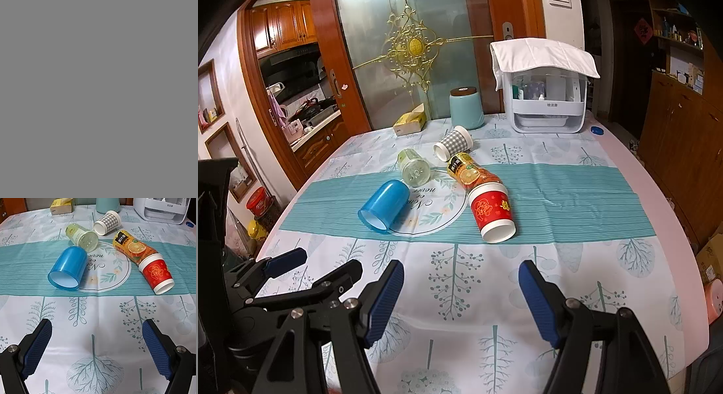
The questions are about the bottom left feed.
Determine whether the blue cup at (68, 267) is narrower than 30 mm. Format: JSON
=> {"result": false}
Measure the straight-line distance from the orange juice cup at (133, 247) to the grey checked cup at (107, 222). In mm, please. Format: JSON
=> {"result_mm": 152}
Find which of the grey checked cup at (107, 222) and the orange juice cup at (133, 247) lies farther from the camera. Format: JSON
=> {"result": "grey checked cup"}
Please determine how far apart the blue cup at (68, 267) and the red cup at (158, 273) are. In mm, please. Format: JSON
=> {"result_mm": 193}
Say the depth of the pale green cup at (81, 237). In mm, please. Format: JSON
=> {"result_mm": 355}
